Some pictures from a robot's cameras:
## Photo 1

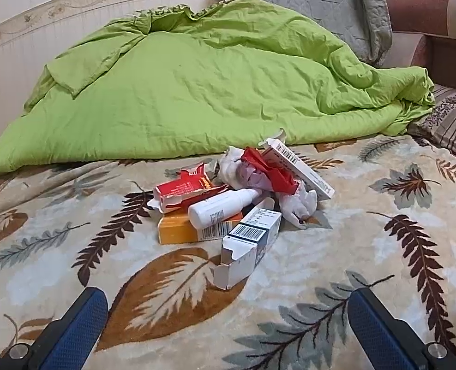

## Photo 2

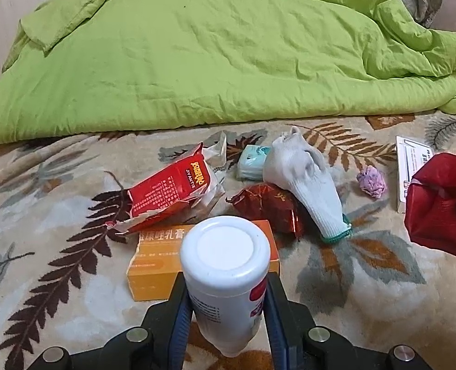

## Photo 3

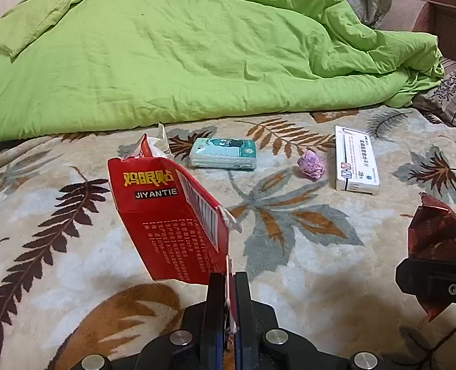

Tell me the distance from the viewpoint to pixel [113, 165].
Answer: 10.9 cm.
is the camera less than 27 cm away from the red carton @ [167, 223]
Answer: Yes.
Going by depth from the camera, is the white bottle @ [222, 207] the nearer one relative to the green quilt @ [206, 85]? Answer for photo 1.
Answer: Yes.
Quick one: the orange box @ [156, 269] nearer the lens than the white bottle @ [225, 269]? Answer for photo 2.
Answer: No.
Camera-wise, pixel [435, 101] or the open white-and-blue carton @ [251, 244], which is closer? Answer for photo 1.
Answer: The open white-and-blue carton @ [251, 244].
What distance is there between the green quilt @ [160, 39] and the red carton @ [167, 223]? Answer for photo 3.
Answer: 50.0 cm.
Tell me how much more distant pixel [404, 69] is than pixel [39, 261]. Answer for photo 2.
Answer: 27.5 cm.
